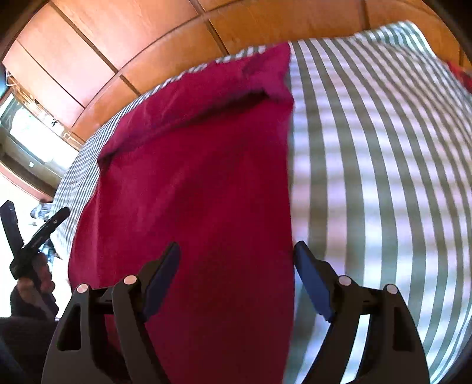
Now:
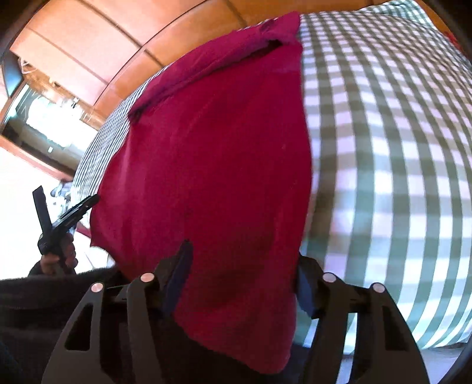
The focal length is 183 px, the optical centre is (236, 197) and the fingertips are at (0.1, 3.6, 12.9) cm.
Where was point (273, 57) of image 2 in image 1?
[258, 112]
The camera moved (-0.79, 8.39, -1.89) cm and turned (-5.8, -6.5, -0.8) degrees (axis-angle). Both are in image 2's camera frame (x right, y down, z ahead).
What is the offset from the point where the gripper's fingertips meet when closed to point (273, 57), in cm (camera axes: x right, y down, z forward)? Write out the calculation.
Match in image 1: (258, 112)
Lens distortion: too large to triangulate
Estimated depth: about 20.6 cm
Right of the camera: about 5.4 cm
Down from the camera: about -20.7 cm
From the fingertips = (right, down, depth) - fingertips = (5.4, -20.7, 20.6) - (0.1, 3.6, 12.9) = (5.3, -24.3, 7.7) cm
Would the fingertips close on that exact spot? no
